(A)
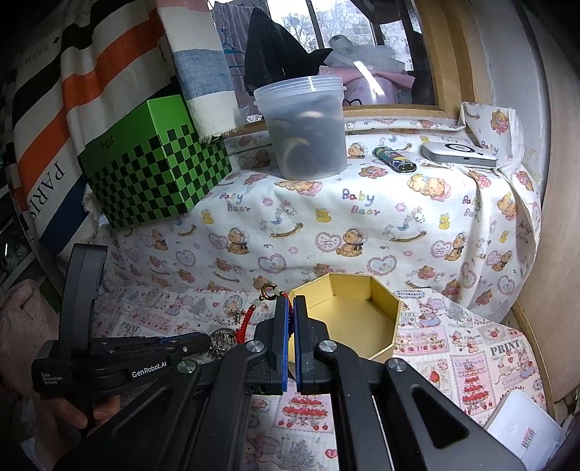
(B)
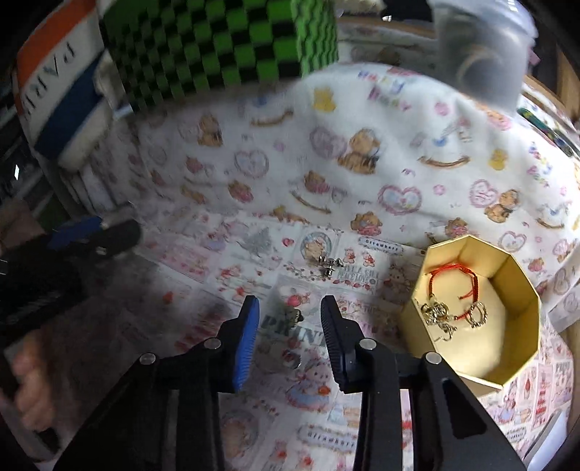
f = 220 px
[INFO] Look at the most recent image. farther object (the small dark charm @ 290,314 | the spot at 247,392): small dark charm @ 290,314
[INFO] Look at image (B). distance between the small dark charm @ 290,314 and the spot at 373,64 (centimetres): 22.3
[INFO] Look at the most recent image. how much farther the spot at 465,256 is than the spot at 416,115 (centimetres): 5.0
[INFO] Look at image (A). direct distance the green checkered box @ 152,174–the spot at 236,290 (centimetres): 20.1
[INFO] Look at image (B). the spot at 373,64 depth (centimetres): 13.6
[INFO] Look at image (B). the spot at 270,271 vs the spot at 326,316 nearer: spot at 326,316
